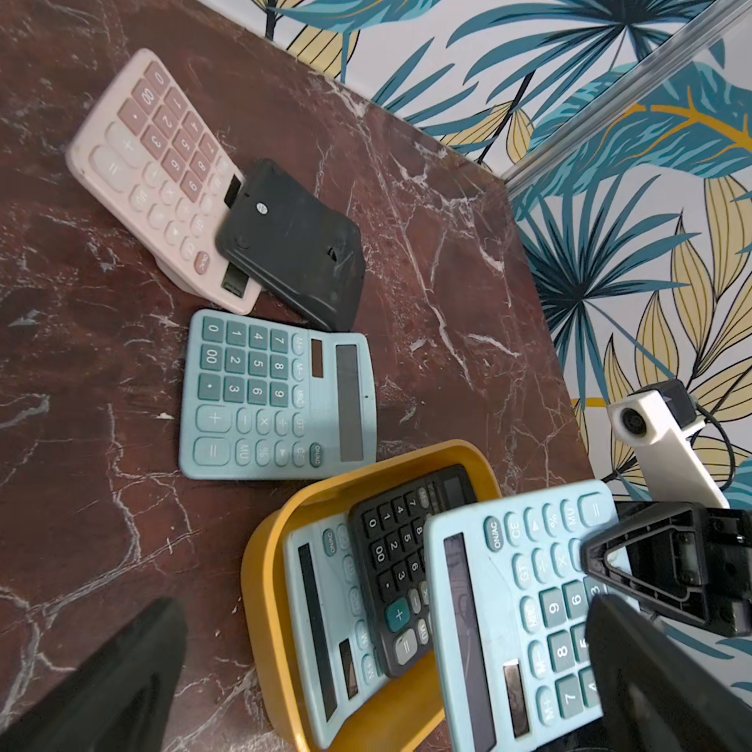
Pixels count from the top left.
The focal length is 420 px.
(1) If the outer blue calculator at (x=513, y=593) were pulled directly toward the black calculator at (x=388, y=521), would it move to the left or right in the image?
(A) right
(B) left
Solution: (B) left
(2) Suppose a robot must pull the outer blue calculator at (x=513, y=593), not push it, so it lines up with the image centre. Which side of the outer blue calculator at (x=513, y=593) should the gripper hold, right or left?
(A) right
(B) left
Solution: (B) left
